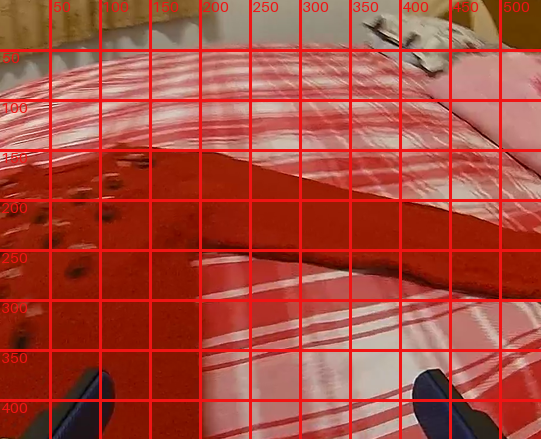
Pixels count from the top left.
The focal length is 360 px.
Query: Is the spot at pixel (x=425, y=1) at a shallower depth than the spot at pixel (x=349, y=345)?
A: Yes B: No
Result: B: No
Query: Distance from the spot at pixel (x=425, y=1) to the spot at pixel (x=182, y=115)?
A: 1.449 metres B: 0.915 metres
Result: A: 1.449 metres
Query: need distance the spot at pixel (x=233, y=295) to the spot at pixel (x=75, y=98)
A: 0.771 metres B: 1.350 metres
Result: A: 0.771 metres
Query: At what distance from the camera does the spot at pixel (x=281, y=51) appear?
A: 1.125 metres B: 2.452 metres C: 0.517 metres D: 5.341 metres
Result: A: 1.125 metres
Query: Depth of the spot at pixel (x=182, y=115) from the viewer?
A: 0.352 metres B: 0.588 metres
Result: B: 0.588 metres
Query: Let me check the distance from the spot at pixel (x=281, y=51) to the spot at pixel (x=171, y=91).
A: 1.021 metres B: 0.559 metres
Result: B: 0.559 metres
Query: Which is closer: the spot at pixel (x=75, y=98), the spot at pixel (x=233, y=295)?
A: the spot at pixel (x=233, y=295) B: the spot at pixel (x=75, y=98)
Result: A: the spot at pixel (x=233, y=295)
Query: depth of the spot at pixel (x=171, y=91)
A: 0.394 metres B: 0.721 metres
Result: B: 0.721 metres
